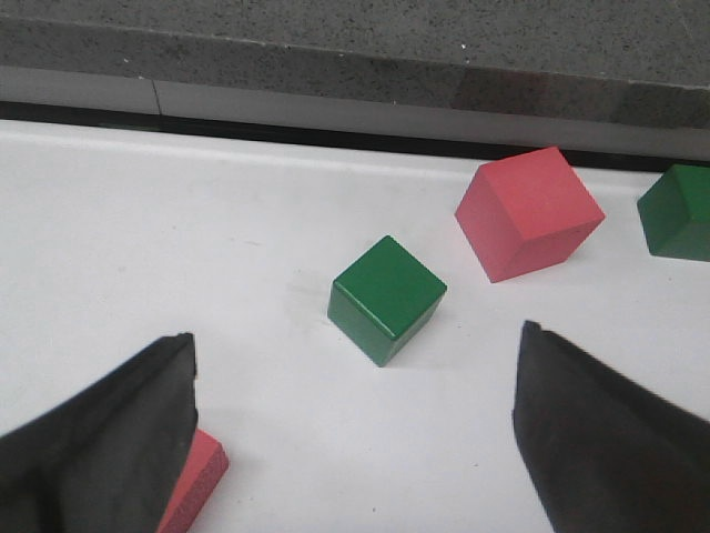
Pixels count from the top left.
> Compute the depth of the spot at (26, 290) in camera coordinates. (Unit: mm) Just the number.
326
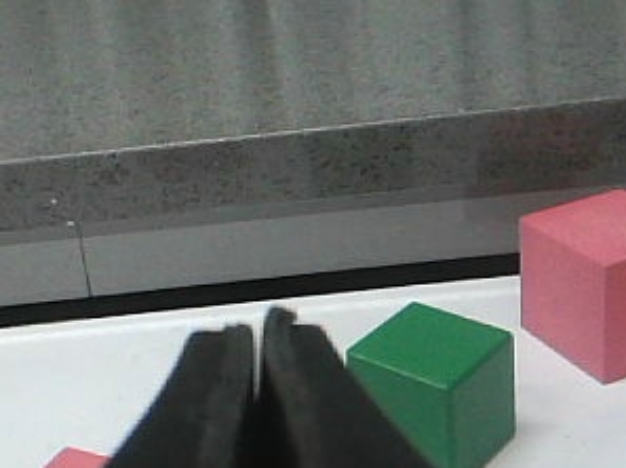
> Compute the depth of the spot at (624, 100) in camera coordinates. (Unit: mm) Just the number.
514
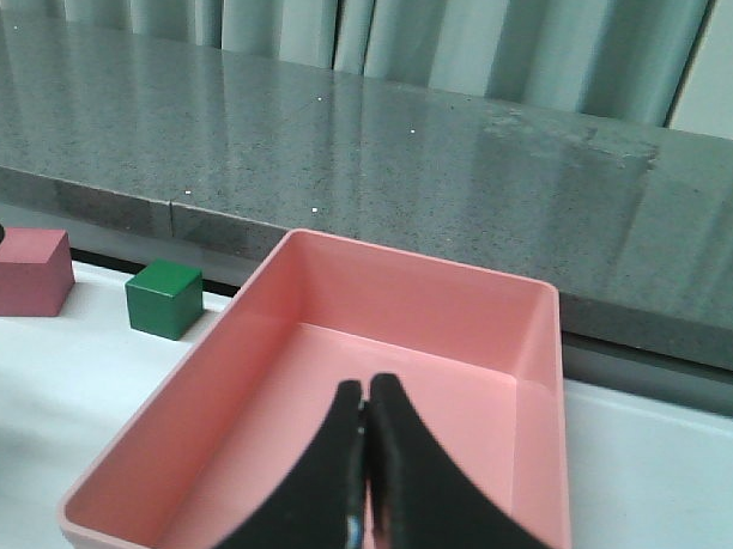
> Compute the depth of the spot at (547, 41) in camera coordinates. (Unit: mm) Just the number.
921
